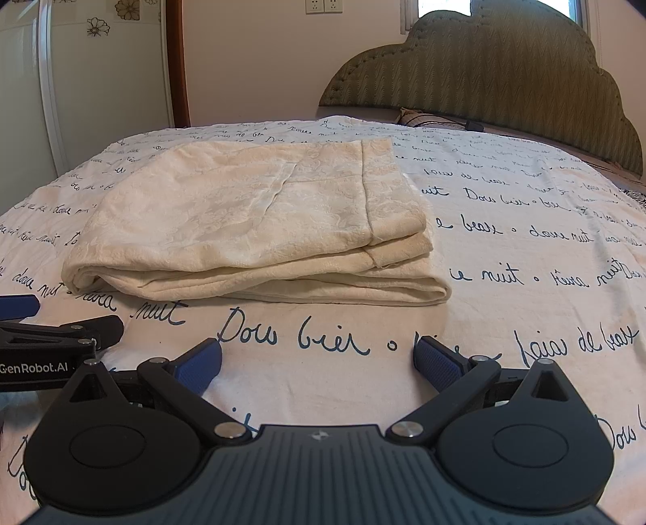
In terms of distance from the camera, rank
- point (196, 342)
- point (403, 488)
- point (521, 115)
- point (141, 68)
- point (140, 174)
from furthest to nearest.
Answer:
point (521, 115)
point (141, 68)
point (140, 174)
point (196, 342)
point (403, 488)

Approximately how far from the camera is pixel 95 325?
0.125 metres

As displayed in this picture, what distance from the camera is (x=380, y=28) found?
1051 mm

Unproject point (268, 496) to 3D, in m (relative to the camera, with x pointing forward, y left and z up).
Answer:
(0.040, 0.009, -0.037)

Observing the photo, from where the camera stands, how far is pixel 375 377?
0.132 m

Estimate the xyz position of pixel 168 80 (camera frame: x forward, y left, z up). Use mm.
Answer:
(1211, 811, 1029)

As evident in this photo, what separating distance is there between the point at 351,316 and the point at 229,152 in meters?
0.233

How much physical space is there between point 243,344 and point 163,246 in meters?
0.080

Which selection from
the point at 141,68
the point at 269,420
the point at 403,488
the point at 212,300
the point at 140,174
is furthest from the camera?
the point at 141,68

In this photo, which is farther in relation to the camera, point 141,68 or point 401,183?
point 141,68

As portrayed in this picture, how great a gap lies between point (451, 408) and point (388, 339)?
0.283ft

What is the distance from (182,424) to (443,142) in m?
0.587

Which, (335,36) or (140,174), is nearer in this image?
(140,174)

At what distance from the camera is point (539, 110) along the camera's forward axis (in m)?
1.086

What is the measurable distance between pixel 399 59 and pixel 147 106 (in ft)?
3.993

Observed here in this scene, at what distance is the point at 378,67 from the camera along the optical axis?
3.745ft

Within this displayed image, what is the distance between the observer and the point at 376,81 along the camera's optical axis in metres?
1.182

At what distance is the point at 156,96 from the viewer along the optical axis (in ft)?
3.848

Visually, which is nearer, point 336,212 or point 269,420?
point 269,420

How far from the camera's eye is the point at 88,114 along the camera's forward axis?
2.551ft

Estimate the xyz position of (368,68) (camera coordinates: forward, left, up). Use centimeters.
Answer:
(115.1, -22.0, 94.9)

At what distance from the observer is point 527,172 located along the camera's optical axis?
0.384m
